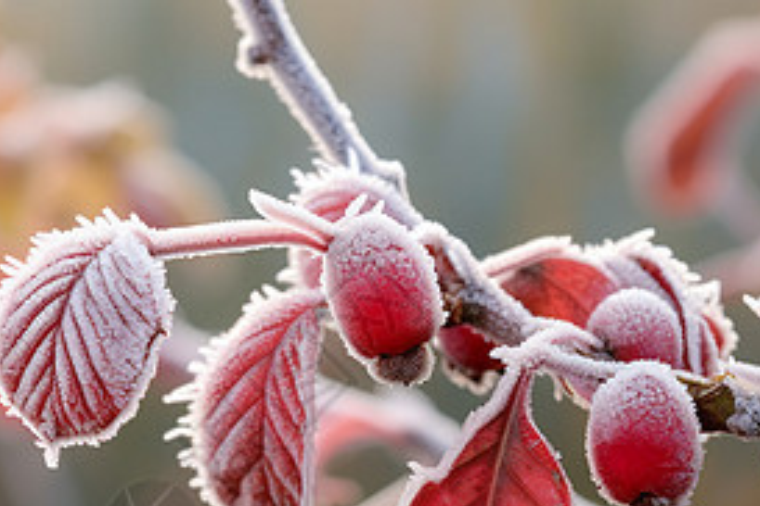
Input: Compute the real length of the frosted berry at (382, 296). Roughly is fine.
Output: 2 centimeters or so.
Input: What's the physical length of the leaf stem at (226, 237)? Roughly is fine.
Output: Around 2 centimeters long.
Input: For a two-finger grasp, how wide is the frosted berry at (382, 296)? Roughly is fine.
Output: Roughly 1 centimeter.
